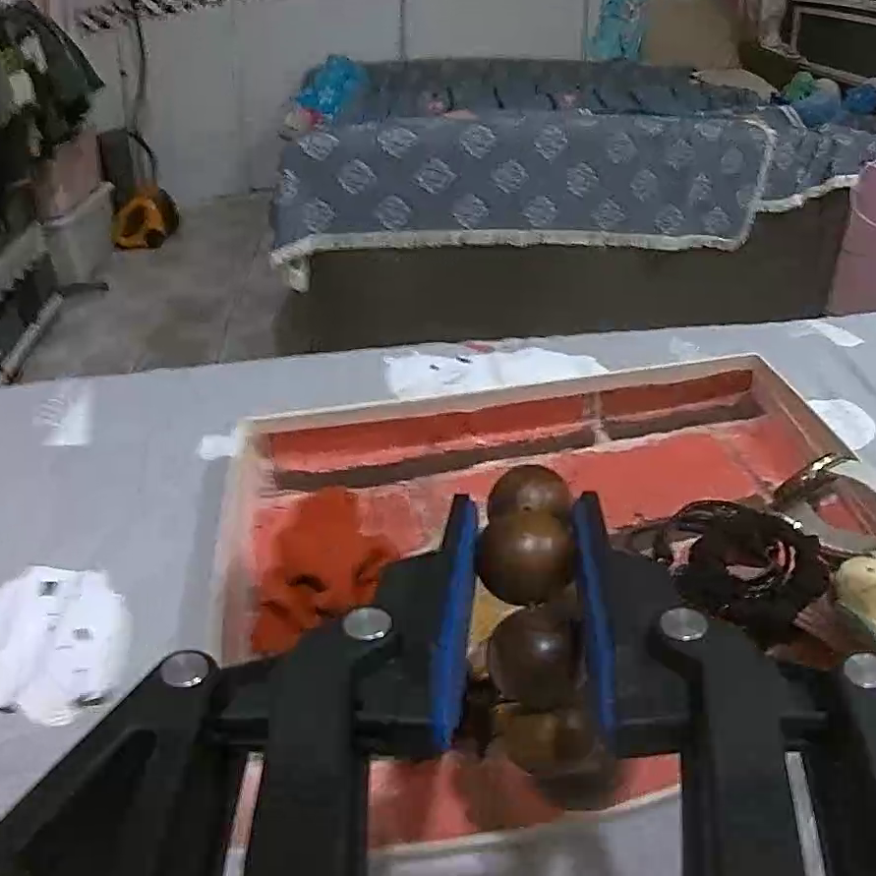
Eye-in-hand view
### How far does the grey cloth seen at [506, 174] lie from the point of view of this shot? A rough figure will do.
Somewhere near 139 cm.

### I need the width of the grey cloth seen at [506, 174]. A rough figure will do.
The grey cloth seen at [506, 174]: about 32 cm.

